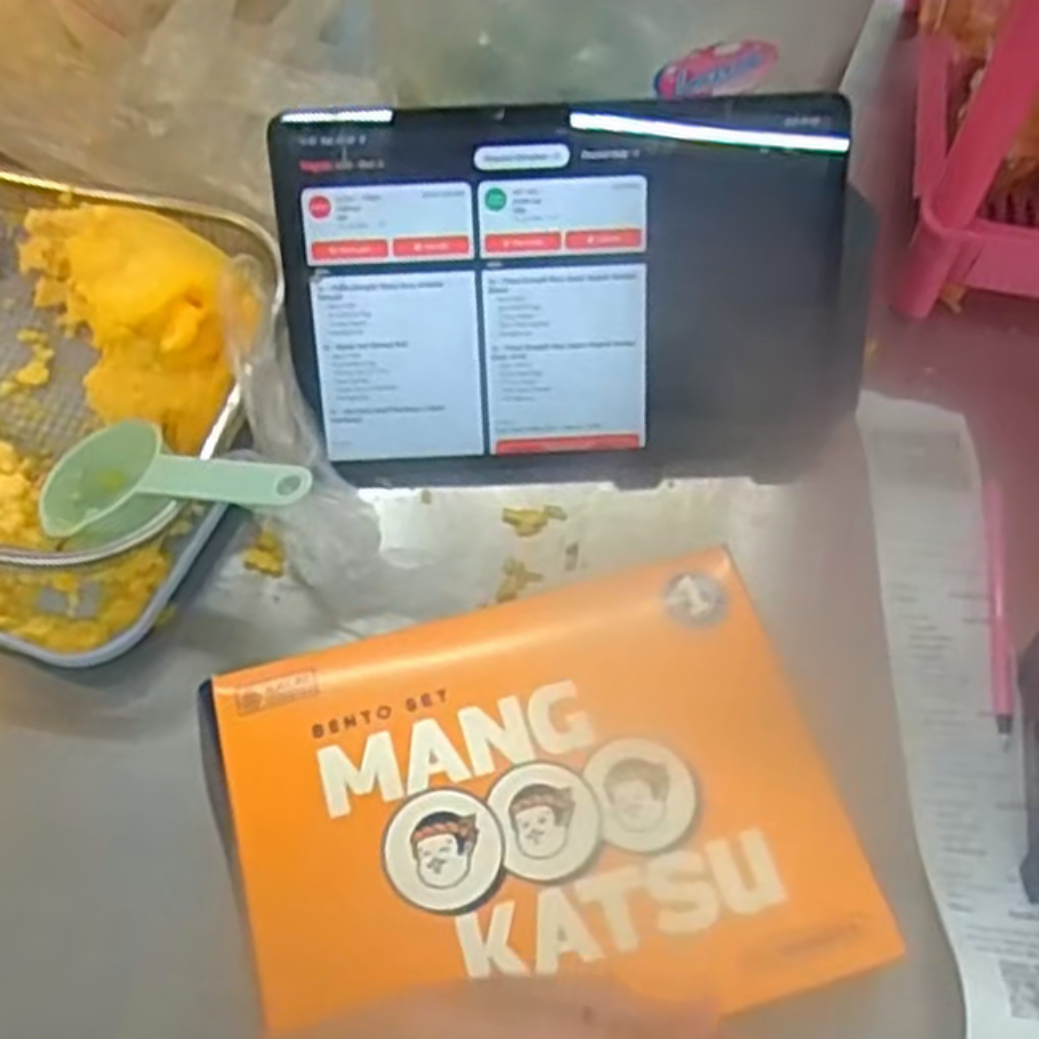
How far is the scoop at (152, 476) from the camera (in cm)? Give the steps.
Opposite edges: (39, 521), (307, 469)
Real span ≈ 11.6 cm
Apparent span = sqrt((307 - 39)^2 + (521 - 469)^2) = 273 px
Focal length ≈ 1090 px
Distance = focal length * real span / apparent span = 1090 * 11.6 / 273 = 46.3 cm
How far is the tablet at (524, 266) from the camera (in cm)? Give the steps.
Opposite edges: (287, 295), (841, 277)
Real span ≈ 25.3 cm
Apparent span = sqrt((841 - 287)^2 + (295 - 277)^2) = 554 px
Distance = focal length * real span / apparent span = 1090 * 25.3 / 554 = 49.8 cm
